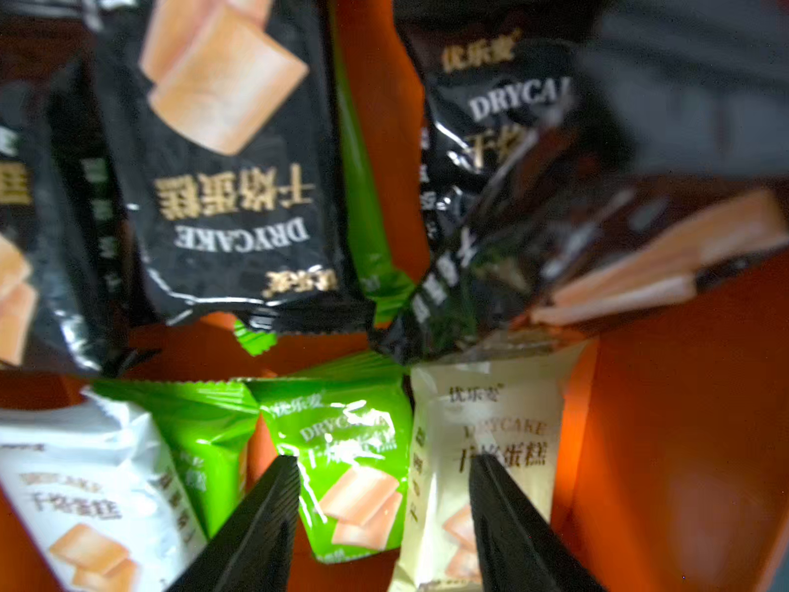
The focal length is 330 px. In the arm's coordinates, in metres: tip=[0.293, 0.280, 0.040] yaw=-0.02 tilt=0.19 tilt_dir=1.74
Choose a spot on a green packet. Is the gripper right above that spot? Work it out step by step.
Green packet: pixel (341, 426)
Going straight down, the gripper lands at: (386, 449)
Offset right in the image ~ -0.014 m
Offset up in the image ~ 0.008 m
Image right, in the arm's axes = (cos(yaw), sin(yaw)) = (cos(-0.02), sin(-0.02)) = (1.000, -0.020)
Image up, in the arm's axes = (-sin(yaw), cos(yaw)) = (0.020, 1.000)
Move = offset right * image right + offset up * image up = -0.014 * (1.000, -0.020) + 0.008 * (0.020, 1.000) = (-0.014, 0.008) m
Target = tip + move = (0.293, 0.280) + (-0.014, 0.008) = (0.279, 0.288) m
Distance to move = sqrt((-0.014)**2 + 0.008**2) = 0.016 m
Lined up (within 0.02 m)? 0.016 < 0.02, so yes
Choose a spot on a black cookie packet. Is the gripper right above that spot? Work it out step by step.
Black cookie packet: pixel (216, 79)
Going straight down, the gripper lands at: (386, 449)
Offset right in the image ~ -0.035 m
Offset up in the image ~ 0.094 m
Image right, in the arm's axes = (cos(yaw), sin(yaw)) = (cos(-0.02), sin(-0.02)) = (1.000, -0.020)
Image up, in the arm's axes = (-sin(yaw), cos(yaw)) = (0.020, 1.000)
Move = offset right * image right + offset up * image up = -0.035 * (1.000, -0.020) + 0.094 * (0.020, 1.000) = (-0.033, 0.095) m
Target = tip + move = (0.293, 0.280) + (-0.033, 0.095) = (0.260, 0.375) m
Distance to move = sqrt((-0.033)**2 + 0.095**2) = 0.101 m
Lined up (within 0.02 m)? 0.101 >= 0.02, so no
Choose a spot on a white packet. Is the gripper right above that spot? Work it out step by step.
White packet: pixel (81, 463)
Going straight down, the gripper lands at: (386, 449)
Offset right in the image ~ -0.080 m
Offset up in the image ~ 0.010 m (as if seen from straight overhead; perspective puts the point's pixel below the landing spot)
Image right, in the arm's axes = (cos(yaw), sin(yaw)) = (cos(-0.02), sin(-0.02)) = (1.000, -0.020)
Image up, in the arm's axes = (-sin(yaw), cos(yaw)) = (0.020, 1.000)
Move = offset right * image right + offset up * image up = -0.080 * (1.000, -0.020) + 0.010 * (0.020, 1.000) = (-0.080, 0.012) m
Target = tip + move = (0.293, 0.280) + (-0.080, 0.012) = (0.213, 0.292) m
Distance to move = sqrt((-0.080)**2 + 0.012**2) = 0.081 m
Lined up (within 0.02 m)? 0.081 >= 0.02, so no
